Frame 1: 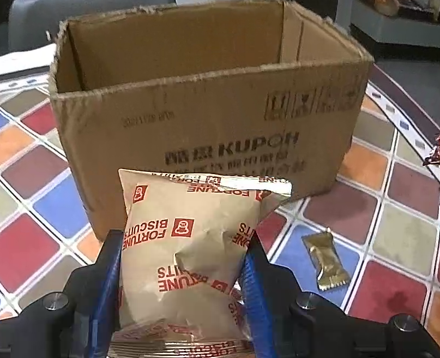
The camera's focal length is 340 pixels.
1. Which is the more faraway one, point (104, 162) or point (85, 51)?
point (85, 51)
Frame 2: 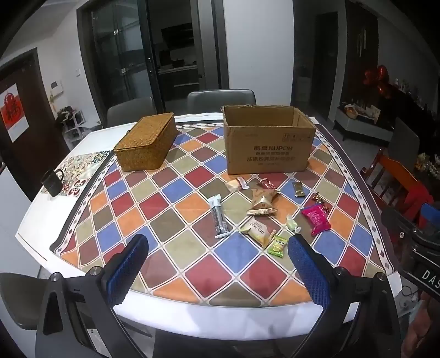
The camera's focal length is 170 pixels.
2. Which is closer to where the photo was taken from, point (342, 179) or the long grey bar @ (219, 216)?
the long grey bar @ (219, 216)
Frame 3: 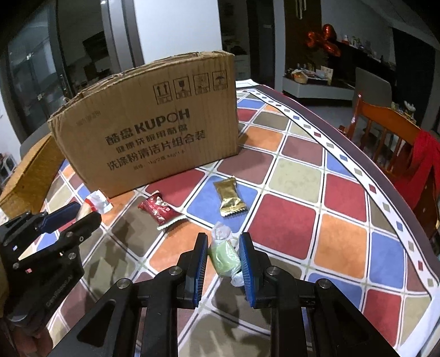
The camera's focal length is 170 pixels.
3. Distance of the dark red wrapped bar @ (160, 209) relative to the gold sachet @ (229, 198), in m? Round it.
0.08 m
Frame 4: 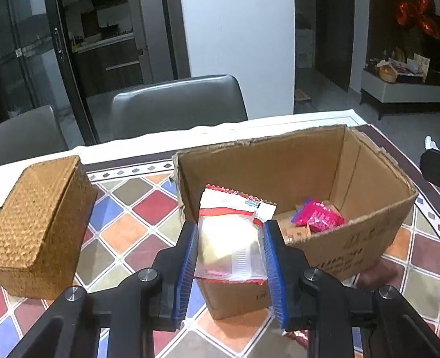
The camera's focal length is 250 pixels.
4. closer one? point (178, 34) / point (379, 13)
point (178, 34)
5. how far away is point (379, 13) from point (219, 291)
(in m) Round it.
2.63 m
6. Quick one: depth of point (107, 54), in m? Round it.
2.74 m
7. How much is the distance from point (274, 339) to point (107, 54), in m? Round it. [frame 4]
3.43 m
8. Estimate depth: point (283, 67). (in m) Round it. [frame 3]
1.98 m
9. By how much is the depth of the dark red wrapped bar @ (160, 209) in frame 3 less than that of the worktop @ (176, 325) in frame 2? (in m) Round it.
0.04 m
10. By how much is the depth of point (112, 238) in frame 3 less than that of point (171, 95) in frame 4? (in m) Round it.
0.46 m
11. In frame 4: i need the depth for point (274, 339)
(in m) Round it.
0.25 m
